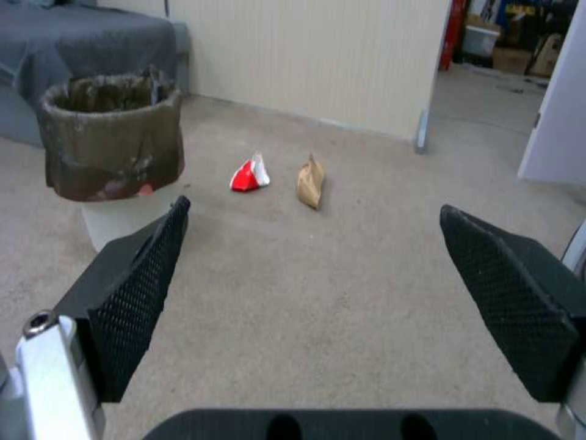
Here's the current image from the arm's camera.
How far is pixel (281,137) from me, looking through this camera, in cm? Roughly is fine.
131cm
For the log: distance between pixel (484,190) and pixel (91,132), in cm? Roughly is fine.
120cm
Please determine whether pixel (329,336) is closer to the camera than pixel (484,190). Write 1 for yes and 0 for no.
1
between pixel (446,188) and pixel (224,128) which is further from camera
pixel (224,128)
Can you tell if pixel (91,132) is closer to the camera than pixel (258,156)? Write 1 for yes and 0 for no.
1
